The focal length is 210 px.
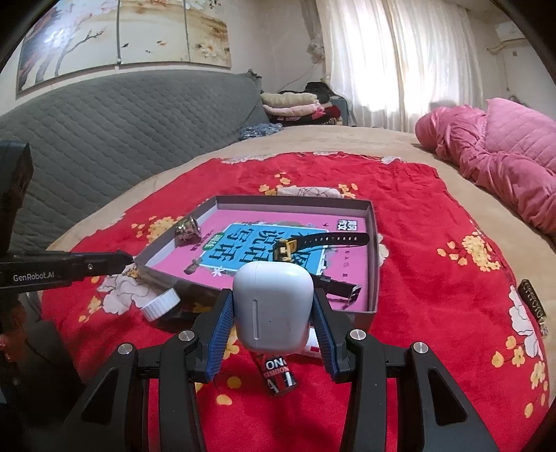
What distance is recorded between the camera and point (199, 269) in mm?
271

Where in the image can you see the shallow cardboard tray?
(372,250)

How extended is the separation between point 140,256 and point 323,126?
5.573 feet

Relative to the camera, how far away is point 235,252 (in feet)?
0.967

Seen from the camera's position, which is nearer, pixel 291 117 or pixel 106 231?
pixel 106 231

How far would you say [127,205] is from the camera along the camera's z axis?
1.801 feet

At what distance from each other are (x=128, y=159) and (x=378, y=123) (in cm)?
269.8

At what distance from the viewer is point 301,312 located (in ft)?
0.344

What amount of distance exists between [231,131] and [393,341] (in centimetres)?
146.5

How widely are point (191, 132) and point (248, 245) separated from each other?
3.273 ft

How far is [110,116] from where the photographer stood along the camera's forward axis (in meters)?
0.572

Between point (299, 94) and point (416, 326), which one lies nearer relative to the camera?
point (416, 326)

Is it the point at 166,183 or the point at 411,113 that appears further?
the point at 411,113

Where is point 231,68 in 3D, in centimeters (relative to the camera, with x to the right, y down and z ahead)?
(-39.4, -159.8, 152.2)

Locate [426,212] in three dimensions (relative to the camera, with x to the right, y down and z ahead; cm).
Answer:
(28.6, -4.8, 32.7)

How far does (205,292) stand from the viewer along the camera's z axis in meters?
0.206

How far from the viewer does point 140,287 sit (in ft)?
0.852

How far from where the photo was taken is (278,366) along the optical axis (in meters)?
0.155
